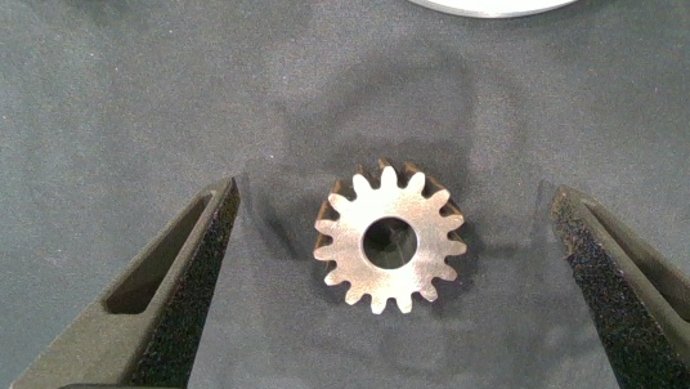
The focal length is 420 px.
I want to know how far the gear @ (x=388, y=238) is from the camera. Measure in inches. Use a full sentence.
The photo places the gear @ (x=388, y=238) at a depth of 5.2 inches.
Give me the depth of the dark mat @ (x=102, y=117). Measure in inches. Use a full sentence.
Looking through the camera, the dark mat @ (x=102, y=117) is about 5.2 inches away.
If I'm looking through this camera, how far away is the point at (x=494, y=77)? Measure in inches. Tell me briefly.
The point at (x=494, y=77) is at a depth of 5.0 inches.
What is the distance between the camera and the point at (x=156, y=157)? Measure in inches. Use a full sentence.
The photo places the point at (x=156, y=157) at a depth of 5.3 inches.
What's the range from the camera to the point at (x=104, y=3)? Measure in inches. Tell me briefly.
The depth at the point at (x=104, y=3) is 5.0 inches.
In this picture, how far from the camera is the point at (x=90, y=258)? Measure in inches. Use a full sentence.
Along the camera's viewing axis, the point at (x=90, y=258) is 5.6 inches out.
